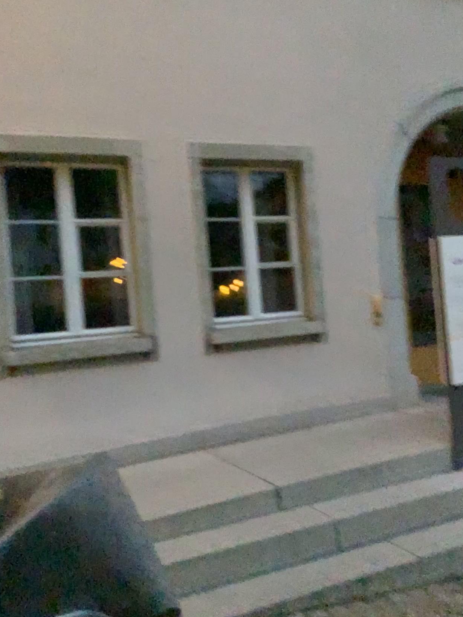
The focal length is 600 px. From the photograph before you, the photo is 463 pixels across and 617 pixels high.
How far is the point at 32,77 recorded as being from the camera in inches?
163

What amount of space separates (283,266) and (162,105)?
1572 mm

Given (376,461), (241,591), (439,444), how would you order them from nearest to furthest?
(241,591) → (376,461) → (439,444)

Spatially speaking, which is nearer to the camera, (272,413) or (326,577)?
(326,577)

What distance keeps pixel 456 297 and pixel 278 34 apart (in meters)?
2.66

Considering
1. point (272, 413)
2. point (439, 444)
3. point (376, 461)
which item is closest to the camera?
point (376, 461)

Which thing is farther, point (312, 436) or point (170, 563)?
point (312, 436)

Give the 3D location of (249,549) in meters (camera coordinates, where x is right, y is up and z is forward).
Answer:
(0.09, -1.21, 3.05)

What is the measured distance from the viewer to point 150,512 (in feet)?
10.6

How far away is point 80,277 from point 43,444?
1.20 m

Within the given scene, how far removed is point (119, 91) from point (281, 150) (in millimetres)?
1333

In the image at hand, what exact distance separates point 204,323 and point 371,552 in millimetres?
2064

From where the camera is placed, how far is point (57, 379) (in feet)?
13.6

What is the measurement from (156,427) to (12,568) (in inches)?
129

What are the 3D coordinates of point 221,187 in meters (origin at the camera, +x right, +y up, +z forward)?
(-0.08, 0.97, 4.84)

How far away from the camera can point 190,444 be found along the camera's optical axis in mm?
4402

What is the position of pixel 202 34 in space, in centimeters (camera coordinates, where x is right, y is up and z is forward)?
(-23, 212, 466)

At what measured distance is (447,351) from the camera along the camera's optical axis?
378 centimetres

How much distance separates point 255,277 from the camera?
4905 millimetres

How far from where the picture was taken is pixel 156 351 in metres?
4.40

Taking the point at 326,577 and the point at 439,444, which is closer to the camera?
the point at 326,577

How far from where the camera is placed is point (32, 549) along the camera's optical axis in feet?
3.70

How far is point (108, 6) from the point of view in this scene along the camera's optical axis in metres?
4.37
